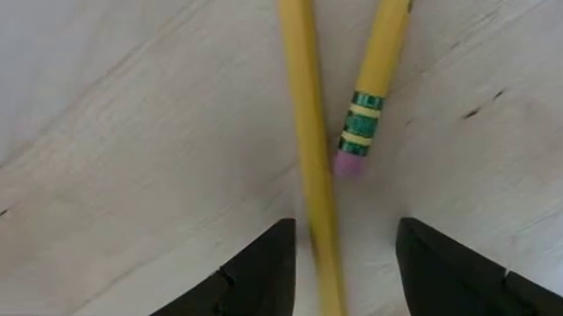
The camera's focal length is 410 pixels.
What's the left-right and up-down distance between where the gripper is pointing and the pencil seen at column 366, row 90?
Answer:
right by 0.5 cm, up by 4.0 cm
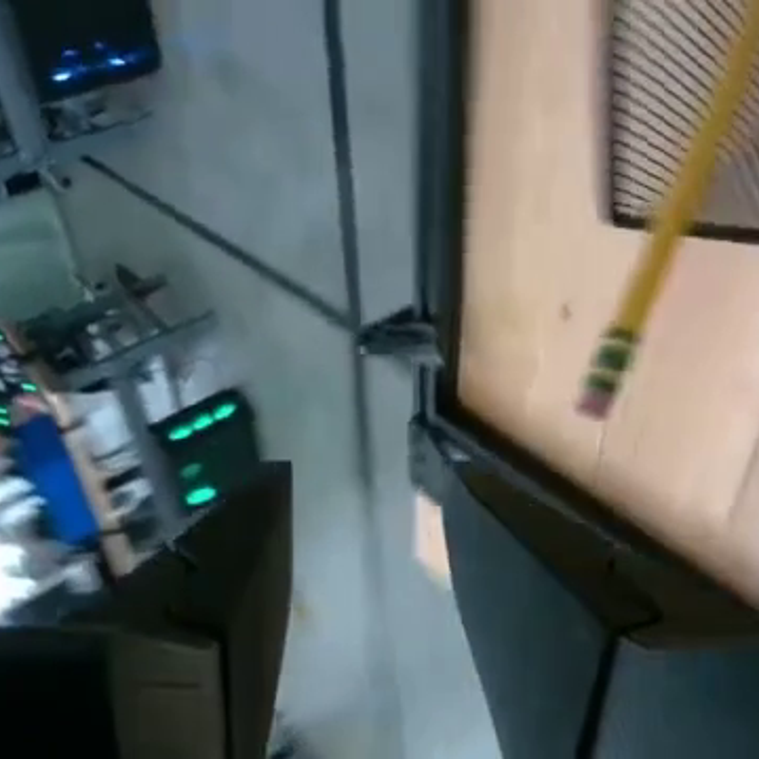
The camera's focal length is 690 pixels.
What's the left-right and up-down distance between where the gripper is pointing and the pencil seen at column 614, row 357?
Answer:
right by 6.0 cm, up by 1.0 cm
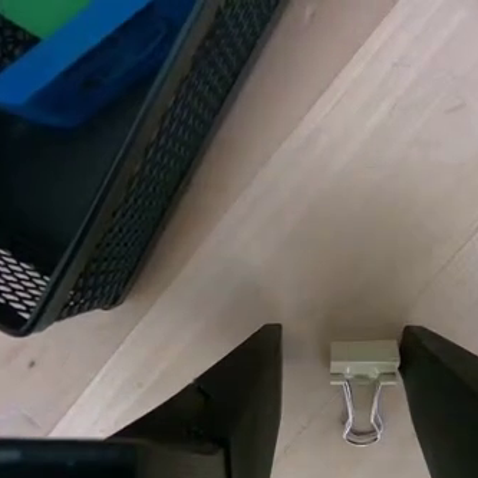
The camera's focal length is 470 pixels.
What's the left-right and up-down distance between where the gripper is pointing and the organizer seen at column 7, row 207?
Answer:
left by 7.3 cm, up by 3.2 cm
